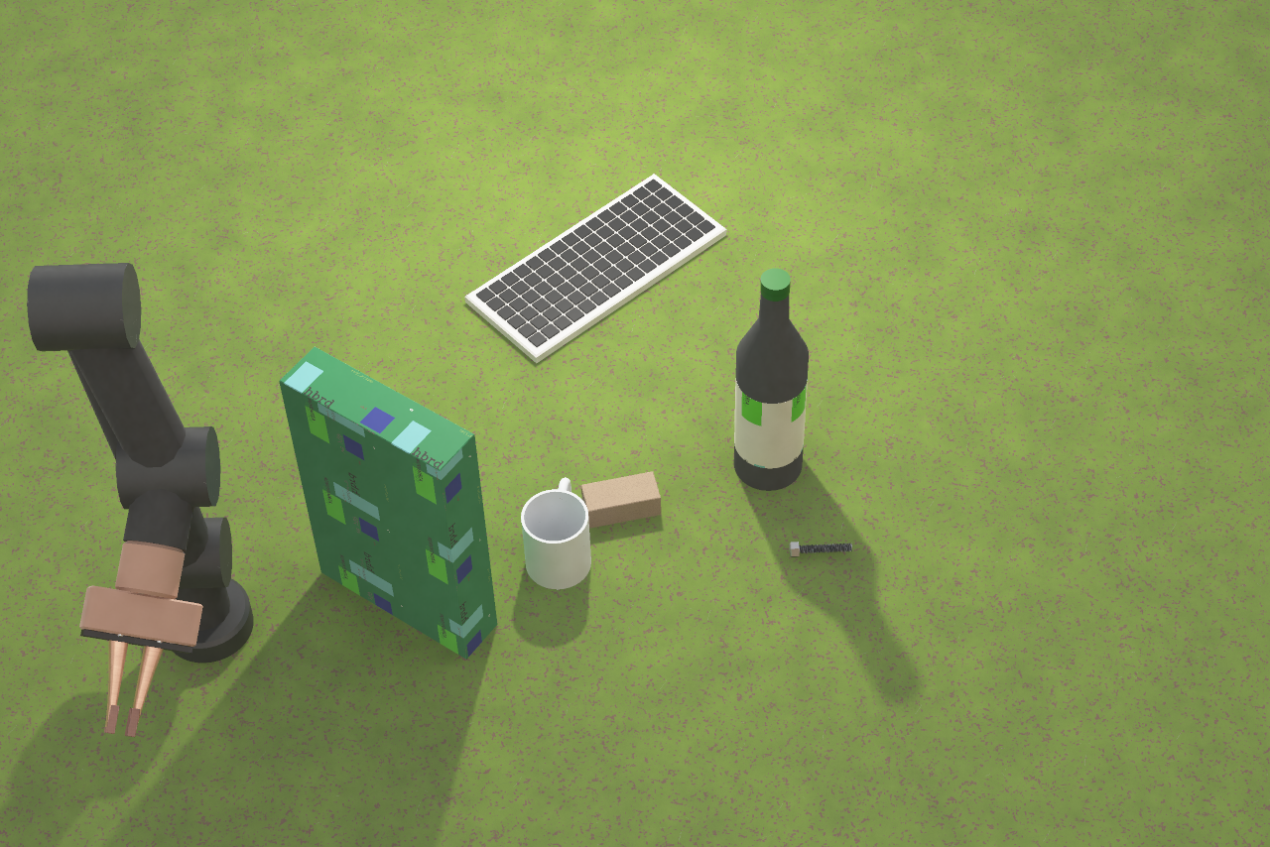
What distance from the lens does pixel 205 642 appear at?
91.75 inches

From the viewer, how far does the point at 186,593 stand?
7.510ft

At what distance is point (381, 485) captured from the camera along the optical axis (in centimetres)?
219.7

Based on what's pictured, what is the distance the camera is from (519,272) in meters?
2.68

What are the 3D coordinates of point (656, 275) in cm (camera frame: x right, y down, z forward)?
(2.5, -17.6, 267.4)

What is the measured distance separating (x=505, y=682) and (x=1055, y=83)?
1.12 m

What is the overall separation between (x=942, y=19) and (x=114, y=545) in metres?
1.28

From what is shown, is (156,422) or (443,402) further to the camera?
(443,402)

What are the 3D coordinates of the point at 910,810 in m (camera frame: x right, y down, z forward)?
(0.272, 0.383, 2.229)

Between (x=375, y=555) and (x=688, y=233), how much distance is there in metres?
0.63

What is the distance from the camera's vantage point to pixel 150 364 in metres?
1.93

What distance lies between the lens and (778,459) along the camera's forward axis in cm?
244.2

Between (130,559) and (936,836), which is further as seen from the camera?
(936,836)

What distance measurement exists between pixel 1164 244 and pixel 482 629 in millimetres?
969

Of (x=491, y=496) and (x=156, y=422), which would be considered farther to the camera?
(x=491, y=496)

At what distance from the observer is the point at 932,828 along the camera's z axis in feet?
7.27

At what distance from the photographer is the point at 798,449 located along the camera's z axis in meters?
2.45

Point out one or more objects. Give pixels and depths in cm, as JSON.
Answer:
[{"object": "box", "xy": [392, 500], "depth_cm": 220.5}, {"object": "bolt", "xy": [818, 547], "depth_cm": 241.9}]
